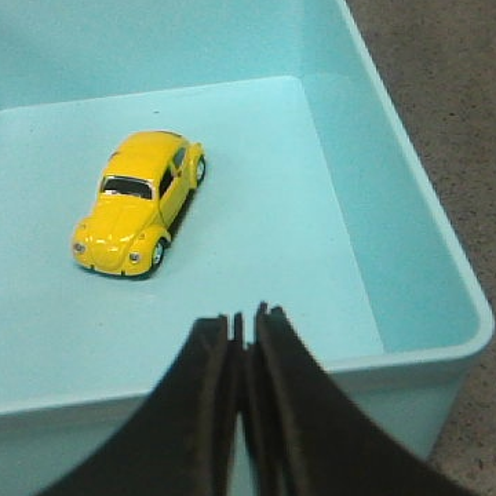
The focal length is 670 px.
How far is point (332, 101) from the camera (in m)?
0.38
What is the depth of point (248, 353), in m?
0.12
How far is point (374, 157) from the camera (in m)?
0.30
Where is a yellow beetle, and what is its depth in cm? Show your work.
Location: (150, 172)
Edges: (103, 272), (174, 132)
Size in pixels = √((174 - 103)² + (272 - 132)²) = 157 px
Physical size ≈ 9.0 cm
Distance from the camera = focal length · physical size / size in pixels = 670 · 9.0 / 157 = 38.4 cm
